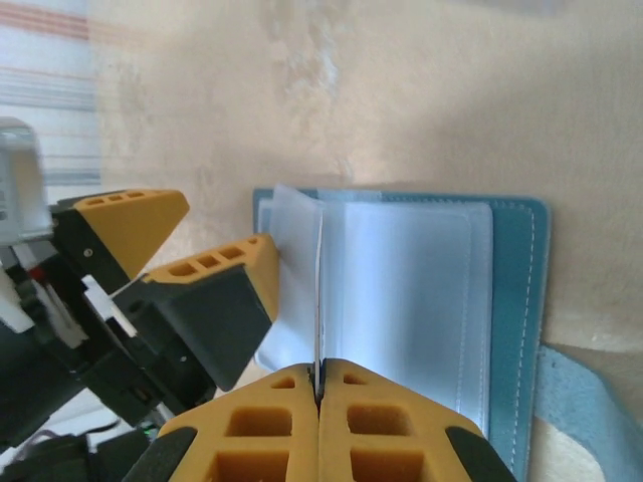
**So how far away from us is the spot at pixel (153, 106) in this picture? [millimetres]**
364 mm from the camera.

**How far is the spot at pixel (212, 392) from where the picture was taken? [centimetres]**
Close to 17.3 cm.

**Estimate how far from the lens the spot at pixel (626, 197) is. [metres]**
Around 0.093 m.

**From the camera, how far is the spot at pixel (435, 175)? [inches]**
Roughly 5.3 in.

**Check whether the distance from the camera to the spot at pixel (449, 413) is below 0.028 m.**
No.

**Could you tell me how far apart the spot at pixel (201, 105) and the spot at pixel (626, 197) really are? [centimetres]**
Best guess: 25.6 cm.

